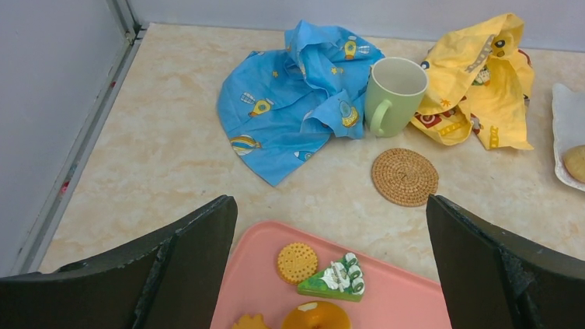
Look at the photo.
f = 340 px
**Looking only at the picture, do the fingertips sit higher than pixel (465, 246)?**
Yes.

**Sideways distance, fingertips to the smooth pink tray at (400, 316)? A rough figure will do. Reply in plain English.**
Probably 8 centimetres to the right.

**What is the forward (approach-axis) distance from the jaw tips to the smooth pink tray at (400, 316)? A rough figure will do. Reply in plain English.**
About 3 centimetres, forward only.

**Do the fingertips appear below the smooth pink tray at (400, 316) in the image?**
No.

